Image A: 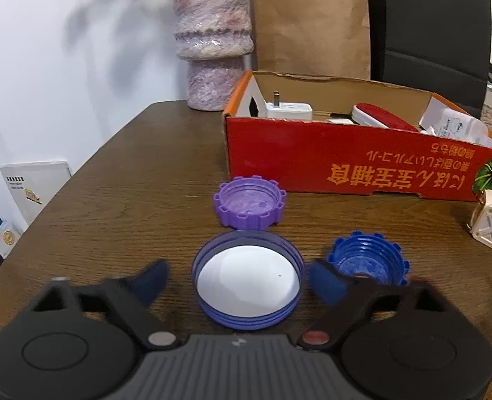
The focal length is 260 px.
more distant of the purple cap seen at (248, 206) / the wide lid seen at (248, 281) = purple cap
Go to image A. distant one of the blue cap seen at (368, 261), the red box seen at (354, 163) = red box
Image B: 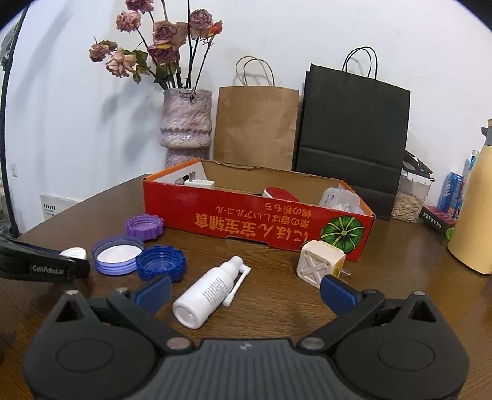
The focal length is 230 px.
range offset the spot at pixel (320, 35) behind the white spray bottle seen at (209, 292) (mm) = 259
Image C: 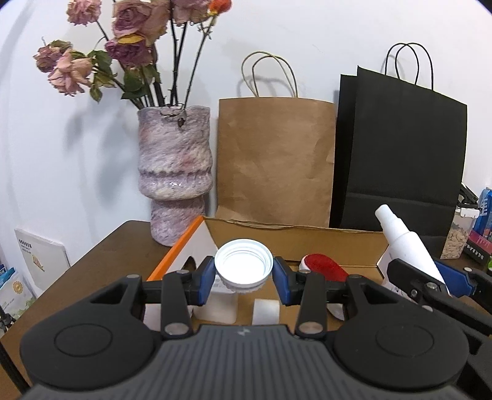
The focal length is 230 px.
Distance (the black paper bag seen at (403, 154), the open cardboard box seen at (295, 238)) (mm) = 226
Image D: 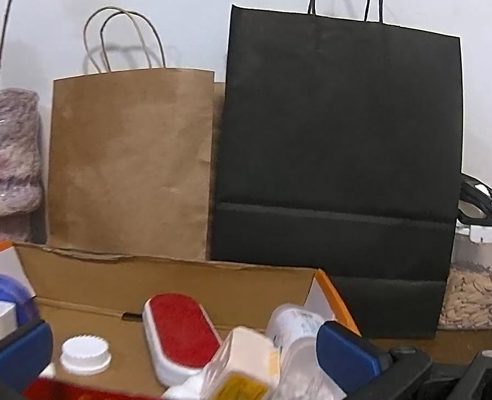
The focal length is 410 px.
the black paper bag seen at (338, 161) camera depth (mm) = 389
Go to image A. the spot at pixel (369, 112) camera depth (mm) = 334
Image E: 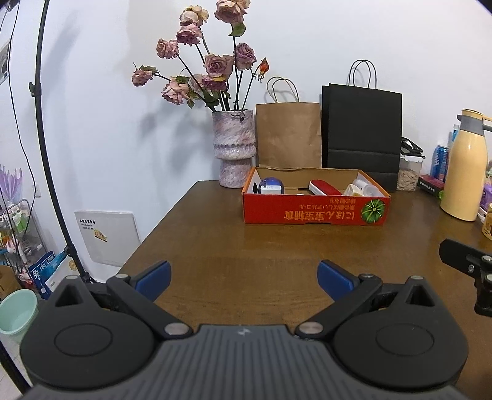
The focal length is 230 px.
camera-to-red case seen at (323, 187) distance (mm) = 597
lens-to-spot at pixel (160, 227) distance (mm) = 501
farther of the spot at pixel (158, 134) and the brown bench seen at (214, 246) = spot at pixel (158, 134)
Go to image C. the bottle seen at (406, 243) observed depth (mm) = 133
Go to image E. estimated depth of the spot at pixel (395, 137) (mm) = 578
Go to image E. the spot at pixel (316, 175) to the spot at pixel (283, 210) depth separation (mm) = 182
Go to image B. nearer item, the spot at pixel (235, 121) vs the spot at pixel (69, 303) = spot at pixel (69, 303)
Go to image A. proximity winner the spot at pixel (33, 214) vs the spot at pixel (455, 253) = spot at pixel (455, 253)
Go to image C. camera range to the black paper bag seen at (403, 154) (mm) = 296
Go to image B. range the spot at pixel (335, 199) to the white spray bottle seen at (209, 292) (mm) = 242
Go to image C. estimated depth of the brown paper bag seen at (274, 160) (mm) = 369
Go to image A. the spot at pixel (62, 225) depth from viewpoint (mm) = 204
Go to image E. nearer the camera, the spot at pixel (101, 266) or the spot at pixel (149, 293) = spot at pixel (149, 293)
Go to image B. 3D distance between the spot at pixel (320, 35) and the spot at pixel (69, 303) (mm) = 702
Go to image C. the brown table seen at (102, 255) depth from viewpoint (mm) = 340
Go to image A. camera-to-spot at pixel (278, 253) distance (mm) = 173
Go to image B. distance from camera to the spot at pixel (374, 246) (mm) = 345
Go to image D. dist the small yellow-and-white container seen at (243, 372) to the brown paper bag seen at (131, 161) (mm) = 287
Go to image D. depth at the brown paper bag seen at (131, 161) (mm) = 428
